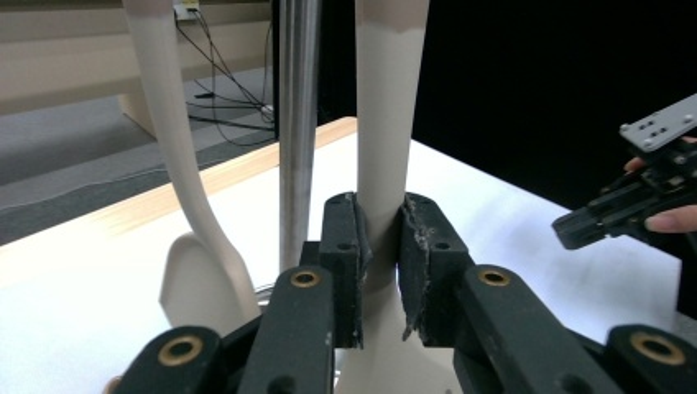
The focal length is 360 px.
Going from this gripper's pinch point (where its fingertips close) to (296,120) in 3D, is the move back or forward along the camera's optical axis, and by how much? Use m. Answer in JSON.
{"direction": "forward", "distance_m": 0.062}

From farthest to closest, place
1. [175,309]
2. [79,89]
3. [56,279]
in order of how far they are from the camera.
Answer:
[79,89]
[56,279]
[175,309]

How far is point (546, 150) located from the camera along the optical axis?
1067mm

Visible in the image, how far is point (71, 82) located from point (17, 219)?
0.516 m

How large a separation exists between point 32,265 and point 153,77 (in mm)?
420

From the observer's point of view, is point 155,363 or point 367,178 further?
point 367,178

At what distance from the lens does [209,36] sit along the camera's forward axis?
154.8cm

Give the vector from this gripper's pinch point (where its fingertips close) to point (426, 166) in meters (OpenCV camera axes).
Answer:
(0.120, -0.059, 0.481)

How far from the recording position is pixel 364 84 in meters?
0.084

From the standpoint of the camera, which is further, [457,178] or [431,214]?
[457,178]

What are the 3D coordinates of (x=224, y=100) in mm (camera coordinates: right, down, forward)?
(-756, -588, 2167)

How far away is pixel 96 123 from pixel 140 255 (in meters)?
1.839

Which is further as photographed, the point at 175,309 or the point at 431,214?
the point at 175,309

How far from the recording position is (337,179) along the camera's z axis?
1.768 feet

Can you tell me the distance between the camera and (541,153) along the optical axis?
108.0 cm

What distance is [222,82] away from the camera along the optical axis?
2059mm

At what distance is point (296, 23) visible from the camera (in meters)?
0.150

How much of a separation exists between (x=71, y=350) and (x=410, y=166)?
478mm

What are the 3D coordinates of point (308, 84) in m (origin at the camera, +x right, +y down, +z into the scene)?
(-0.019, -0.053, 0.167)

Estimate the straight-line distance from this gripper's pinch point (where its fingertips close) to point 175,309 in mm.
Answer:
169

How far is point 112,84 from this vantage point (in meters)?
1.368

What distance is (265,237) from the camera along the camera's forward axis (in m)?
0.429

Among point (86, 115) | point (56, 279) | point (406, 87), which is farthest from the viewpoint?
point (86, 115)

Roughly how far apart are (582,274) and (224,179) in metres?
0.494

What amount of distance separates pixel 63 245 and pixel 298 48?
40.6 centimetres

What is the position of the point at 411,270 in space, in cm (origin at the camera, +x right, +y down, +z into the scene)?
(1.5, 1.8, 8.7)

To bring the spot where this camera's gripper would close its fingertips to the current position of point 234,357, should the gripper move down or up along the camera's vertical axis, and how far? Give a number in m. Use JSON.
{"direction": "down", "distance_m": 0.022}
